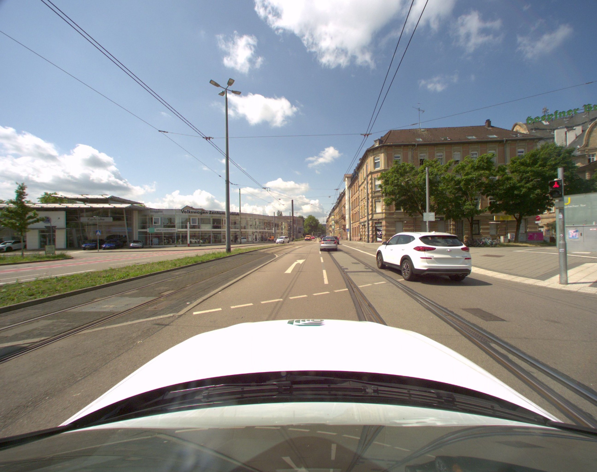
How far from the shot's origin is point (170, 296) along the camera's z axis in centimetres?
608

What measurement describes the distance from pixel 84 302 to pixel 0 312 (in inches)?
49.6

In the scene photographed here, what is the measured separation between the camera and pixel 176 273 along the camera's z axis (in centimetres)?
999

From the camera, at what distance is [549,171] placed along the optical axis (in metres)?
23.4

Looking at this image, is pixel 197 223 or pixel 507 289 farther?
pixel 197 223

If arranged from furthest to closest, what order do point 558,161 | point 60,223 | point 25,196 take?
point 60,223 > point 558,161 > point 25,196

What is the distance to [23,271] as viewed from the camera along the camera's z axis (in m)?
13.2

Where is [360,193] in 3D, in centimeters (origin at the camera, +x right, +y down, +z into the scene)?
(1202, -839, 4612)

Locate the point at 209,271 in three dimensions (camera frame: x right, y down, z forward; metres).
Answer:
(-4.31, 1.66, 10.34)

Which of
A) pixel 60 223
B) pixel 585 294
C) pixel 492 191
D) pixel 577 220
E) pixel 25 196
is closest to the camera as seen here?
pixel 585 294

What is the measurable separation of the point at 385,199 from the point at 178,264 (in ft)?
82.2

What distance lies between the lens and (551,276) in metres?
7.78

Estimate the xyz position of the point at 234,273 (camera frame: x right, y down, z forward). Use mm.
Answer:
(-2917, 1645, 9494)

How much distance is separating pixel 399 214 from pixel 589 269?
27.0m

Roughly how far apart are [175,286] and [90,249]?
41.2 metres

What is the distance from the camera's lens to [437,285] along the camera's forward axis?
6.87 m

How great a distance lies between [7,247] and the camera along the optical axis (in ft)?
113

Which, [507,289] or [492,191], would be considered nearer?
[507,289]

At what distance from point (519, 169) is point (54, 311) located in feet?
127

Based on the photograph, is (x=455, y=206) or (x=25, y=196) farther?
(x=455, y=206)

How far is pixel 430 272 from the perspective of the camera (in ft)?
21.2

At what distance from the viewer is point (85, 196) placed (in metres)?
46.1

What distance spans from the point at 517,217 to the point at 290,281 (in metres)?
34.3
